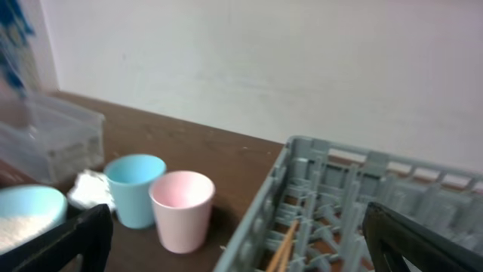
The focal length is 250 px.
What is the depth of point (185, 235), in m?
0.29
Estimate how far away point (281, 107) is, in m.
0.62
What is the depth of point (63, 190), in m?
0.41
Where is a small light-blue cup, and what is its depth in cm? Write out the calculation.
Location: (134, 170)
Edge pixels: (130, 155), (151, 223)
Size in pixels = √((151 - 130)² + (223 - 155)²) = 71 px
Physical size ≈ 10.3 cm
Depth = focal length × physical size / size in pixels = 250 × 10.3 / 71 = 36.3 cm
